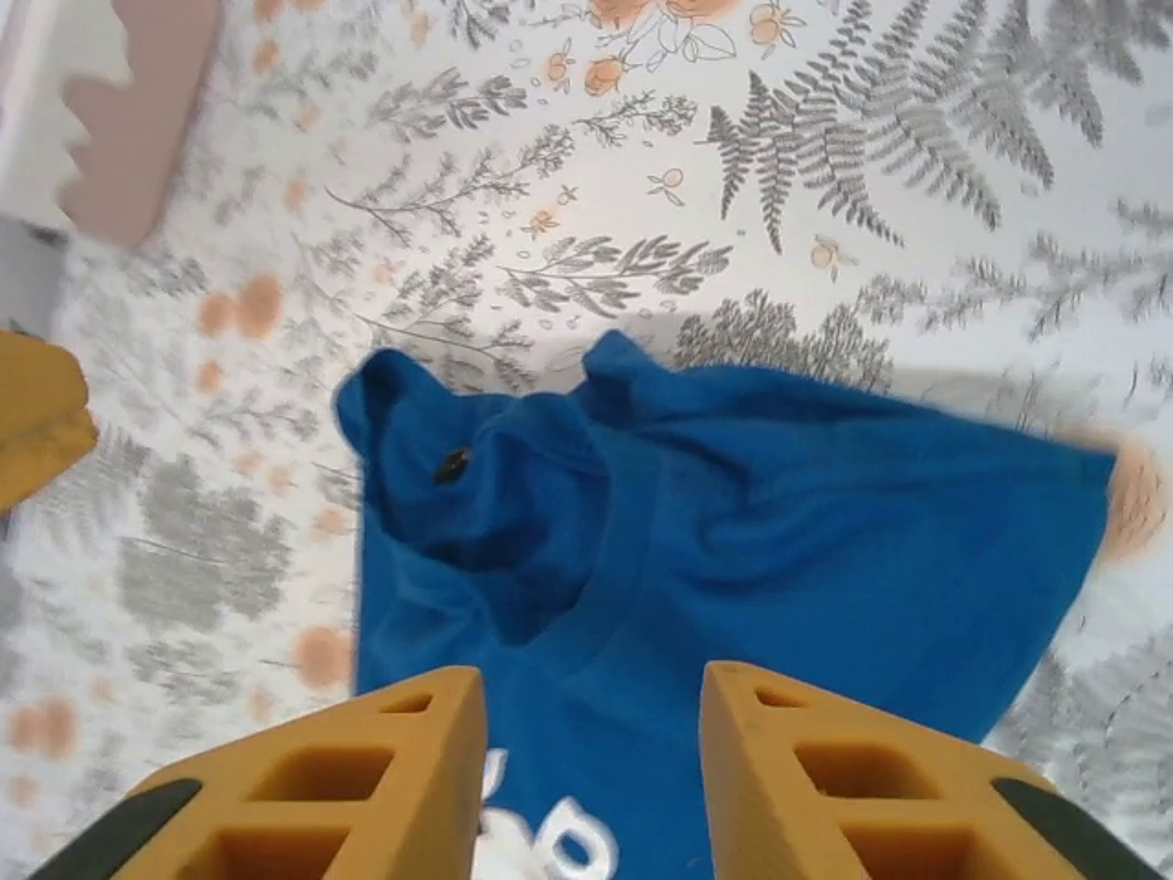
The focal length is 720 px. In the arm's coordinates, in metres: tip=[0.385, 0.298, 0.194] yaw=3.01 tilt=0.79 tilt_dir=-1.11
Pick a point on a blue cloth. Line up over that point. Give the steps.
Blue cloth: pixel (646, 523)
Going straight down, the gripper lands at: (828, 622)
Error right in the image ≈ -0.050 m
Error up in the image ≈ 0.031 m
Image right, in the arm's axes = (cos(yaw), sin(yaw)) = (cos(3.01), sin(3.01)) = (-0.991, 0.131)
Image up, in the arm's axes = (-sin(yaw), cos(yaw)) = (-0.131, -0.991)
Move = error right × image right + error up × image up = -0.050 × (-0.991, 0.131) + 0.031 × (-0.131, -0.991) = (0.045, -0.037) m
Goal = tip + move = (0.385, 0.298) + (0.045, -0.037) = (0.430, 0.261) m
Length of the move = √(0.045² + (-0.037)²) = 0.058 m
Lined up before moving (within 0.02 m)? 0.058 ≥ 0.02, so no
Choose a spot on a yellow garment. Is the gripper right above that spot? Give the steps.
Yellow garment: pixel (46, 426)
Going straight down, the gripper lands at: (828, 622)
Error right in the image ≈ -0.165 m
Error up in the image ≈ 0.054 m
Image right, in the arm's axes = (cos(yaw), sin(yaw)) = (cos(3.01), sin(3.01)) = (-0.991, 0.131)
Image up, in the arm's axes = (-sin(yaw), cos(yaw)) = (-0.131, -0.991)
Move = error right × image right + error up × image up = -0.165 × (-0.991, 0.131) + 0.054 × (-0.131, -0.991) = (0.156, -0.075) m
Goal = tip + move = (0.385, 0.298) + (0.156, -0.075) = (0.541, 0.223) m
Length of the move = √(0.156² + (-0.075)²) = 0.173 m
Lined up (within 0.02 m)? 0.173 ≥ 0.02, so no
